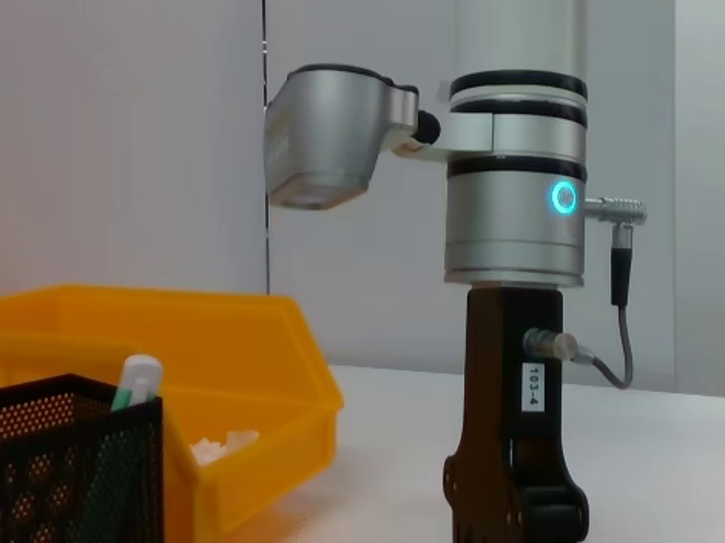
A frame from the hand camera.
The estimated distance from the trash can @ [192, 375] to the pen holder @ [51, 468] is 239 mm.
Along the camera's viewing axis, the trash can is 591 mm out.
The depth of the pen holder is 353 mm.
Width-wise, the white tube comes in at 16 mm.
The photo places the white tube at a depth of 386 mm.
